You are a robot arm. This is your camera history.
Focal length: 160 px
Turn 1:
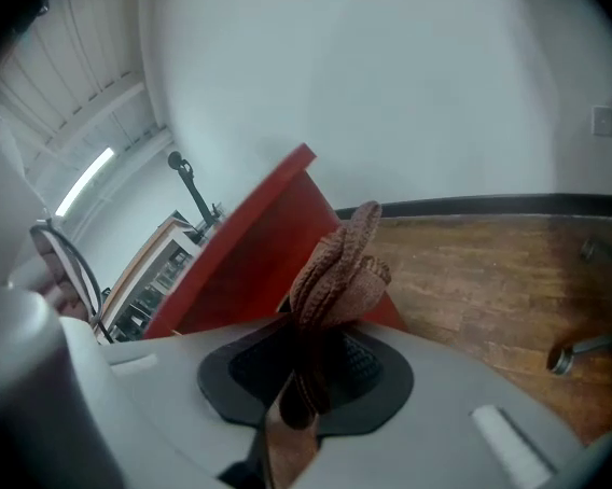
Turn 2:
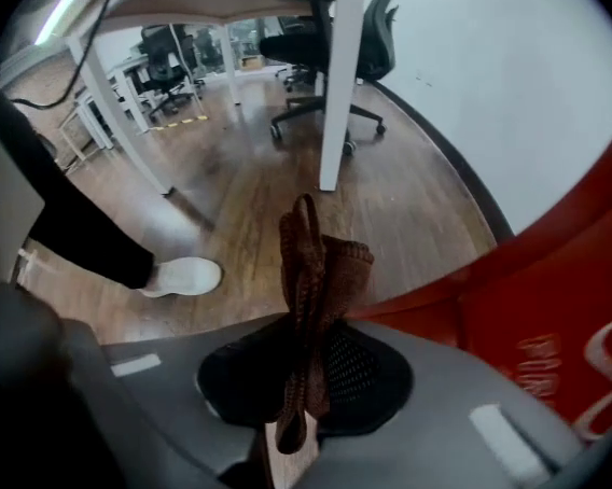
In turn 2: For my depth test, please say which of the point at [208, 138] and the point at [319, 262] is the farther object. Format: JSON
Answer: {"result": "point at [208, 138]"}
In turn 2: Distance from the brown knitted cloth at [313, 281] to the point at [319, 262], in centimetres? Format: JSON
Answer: {"result_cm": 1.2}
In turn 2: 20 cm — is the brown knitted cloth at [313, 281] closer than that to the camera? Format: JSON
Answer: {"result": true}
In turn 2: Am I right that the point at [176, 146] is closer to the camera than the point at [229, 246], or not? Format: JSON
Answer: {"result": false}
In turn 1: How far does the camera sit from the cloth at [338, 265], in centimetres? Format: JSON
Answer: {"result_cm": 9.5}
